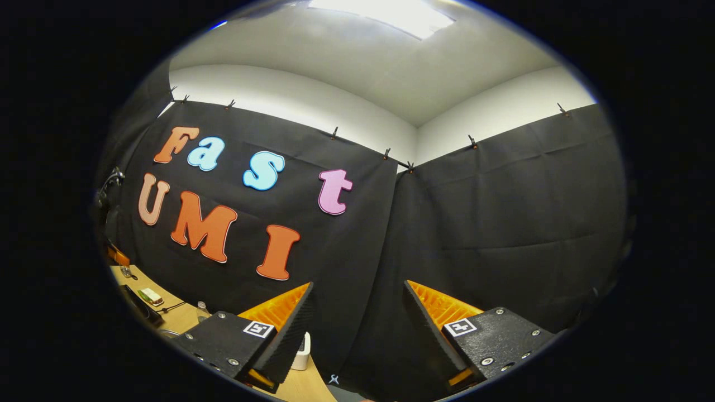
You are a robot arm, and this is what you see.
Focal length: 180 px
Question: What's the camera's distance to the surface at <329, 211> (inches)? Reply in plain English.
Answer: The distance between the lens and the surface at <329, 211> is 38.2 in.

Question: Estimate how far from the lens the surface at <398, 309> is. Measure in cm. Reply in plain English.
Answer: Measured from the camera, the surface at <398, 309> is 72.0 cm away.

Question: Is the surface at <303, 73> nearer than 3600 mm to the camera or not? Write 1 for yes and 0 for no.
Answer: 1

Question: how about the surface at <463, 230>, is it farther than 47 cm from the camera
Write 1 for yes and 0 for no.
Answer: 1

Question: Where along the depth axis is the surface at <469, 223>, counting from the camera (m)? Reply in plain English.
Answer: Relative to the camera, the surface at <469, 223> sits at a depth of 0.638 m.

